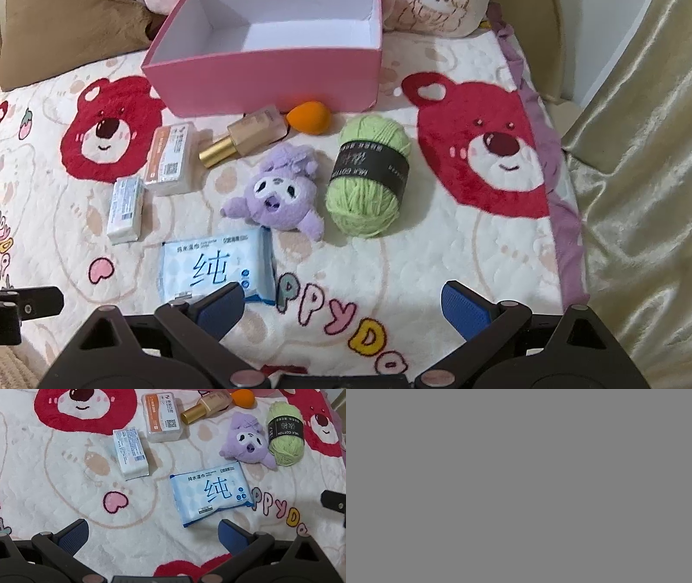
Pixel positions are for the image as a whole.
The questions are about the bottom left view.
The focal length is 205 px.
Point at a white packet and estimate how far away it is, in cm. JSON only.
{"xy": [131, 453], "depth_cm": 26.9}
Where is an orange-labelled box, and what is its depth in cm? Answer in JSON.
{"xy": [163, 418], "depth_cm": 27.4}
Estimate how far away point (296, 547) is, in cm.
6.9
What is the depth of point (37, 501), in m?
0.29
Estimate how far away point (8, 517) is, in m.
0.27
